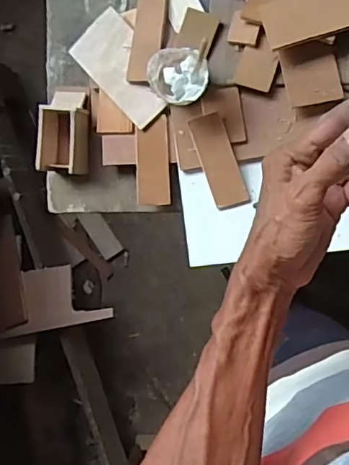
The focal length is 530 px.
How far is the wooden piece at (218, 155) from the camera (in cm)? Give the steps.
Endpoints: (201, 114), (234, 206)
Actual span ≈ 11.7 cm
Span in the image = sqrt((234 - 201)^2 + (206 - 114)^2) = 98 px
Depth = focal length * actual span / span in the image = 530 * 11.7 / 98 = 63.3 cm
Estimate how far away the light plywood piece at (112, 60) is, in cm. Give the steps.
Endpoints: (87, 28), (161, 113)
Actual span ≈ 14.0 cm
Span in the image = sqrt((161 - 87)^2 + (113 - 28)^2) = 113 px
Depth = focal length * actual span / span in the image = 530 * 14.0 / 113 = 65.7 cm
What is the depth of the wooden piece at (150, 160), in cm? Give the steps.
Endpoints: (160, 116), (163, 206)
Actual span ≈ 11.3 cm
Span in the image = sqrt((163 - 160)^2 + (206 - 116)^2) = 90 px
Depth = focal length * actual span / span in the image = 530 * 11.3 / 90 = 66.5 cm
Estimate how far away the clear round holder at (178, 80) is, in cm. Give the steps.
Endpoints: (147, 77), (208, 77)
Actual span ≈ 7.1 cm
Span in the image = 208 - 147 = 61 px
Depth = focal length * actual span / span in the image = 530 * 7.1 / 61 = 61.7 cm
